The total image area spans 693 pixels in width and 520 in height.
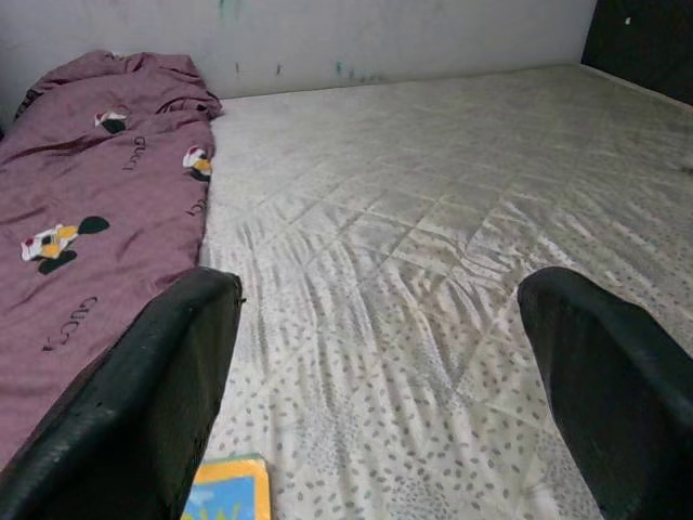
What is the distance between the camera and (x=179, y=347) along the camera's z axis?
2.68 inches

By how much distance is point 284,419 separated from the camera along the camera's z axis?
46.8cm

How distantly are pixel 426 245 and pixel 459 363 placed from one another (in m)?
0.231

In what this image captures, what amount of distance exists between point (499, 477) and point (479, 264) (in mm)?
316

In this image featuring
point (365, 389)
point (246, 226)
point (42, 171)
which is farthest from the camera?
point (42, 171)

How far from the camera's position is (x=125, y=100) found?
1.042 m

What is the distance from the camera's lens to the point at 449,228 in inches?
28.85

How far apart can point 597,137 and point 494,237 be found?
0.519 meters

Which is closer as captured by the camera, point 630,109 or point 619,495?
point 619,495

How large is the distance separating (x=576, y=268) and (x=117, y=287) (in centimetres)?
65.7

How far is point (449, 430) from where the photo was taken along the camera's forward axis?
0.451 m

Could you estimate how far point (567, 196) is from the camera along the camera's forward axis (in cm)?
80.3

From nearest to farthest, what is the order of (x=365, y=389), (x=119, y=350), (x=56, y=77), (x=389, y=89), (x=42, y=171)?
(x=119, y=350)
(x=365, y=389)
(x=42, y=171)
(x=56, y=77)
(x=389, y=89)

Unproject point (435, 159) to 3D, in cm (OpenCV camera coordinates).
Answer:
(18.6, -20.7, 93.2)

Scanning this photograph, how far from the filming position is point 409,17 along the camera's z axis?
50.25 inches

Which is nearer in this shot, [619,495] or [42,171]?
[619,495]

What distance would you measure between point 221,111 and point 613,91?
3.587ft

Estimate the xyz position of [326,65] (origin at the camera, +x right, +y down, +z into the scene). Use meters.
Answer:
(-0.064, -0.569, 1.300)

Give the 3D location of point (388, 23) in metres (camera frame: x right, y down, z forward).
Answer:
(0.117, -0.680, 1.271)

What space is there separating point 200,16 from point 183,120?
336mm

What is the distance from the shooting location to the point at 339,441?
17.55 inches

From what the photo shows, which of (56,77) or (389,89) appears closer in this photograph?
(56,77)

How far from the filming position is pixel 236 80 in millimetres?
1262
